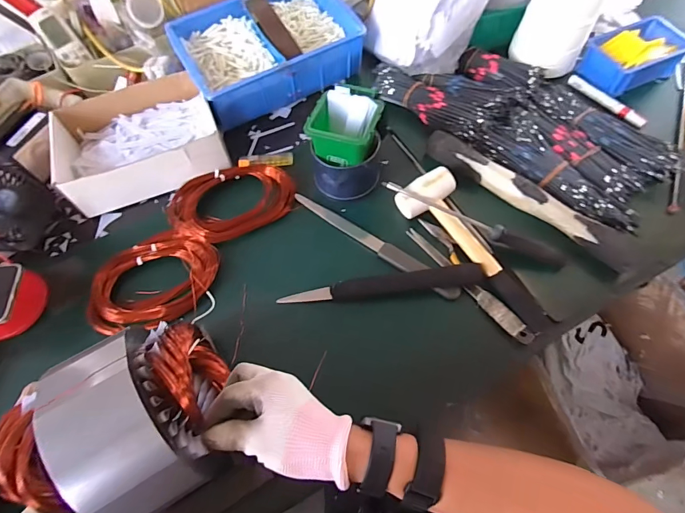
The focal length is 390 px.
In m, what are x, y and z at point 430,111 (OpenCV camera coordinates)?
(0.142, -0.233, 0.641)

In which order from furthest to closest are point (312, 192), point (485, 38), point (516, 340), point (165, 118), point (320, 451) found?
point (485, 38), point (165, 118), point (312, 192), point (516, 340), point (320, 451)

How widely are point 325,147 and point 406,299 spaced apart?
23.4 cm

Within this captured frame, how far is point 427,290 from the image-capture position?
51.6 cm

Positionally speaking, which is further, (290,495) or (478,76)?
(478,76)

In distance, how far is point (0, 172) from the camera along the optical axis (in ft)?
1.840

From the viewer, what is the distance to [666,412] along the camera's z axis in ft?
2.912

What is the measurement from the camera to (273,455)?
0.306 m

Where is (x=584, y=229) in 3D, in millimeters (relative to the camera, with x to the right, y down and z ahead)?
(315, -35, 515)

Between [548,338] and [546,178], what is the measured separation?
0.758ft

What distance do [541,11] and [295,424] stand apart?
724mm

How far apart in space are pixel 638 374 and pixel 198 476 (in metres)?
1.075

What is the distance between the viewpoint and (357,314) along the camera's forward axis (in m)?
0.510

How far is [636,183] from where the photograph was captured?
0.556 m

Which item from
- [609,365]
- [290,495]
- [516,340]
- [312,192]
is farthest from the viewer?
[609,365]

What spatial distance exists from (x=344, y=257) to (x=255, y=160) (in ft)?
0.768

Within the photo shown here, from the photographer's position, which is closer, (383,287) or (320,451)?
(320,451)

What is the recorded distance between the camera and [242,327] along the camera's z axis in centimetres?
50.9

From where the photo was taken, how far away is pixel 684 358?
2.705 feet

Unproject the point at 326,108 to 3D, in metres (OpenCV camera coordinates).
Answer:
(-0.022, -0.204, 0.550)

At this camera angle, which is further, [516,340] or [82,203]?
[82,203]

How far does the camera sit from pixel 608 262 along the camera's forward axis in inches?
20.52

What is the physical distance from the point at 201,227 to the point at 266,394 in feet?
1.140
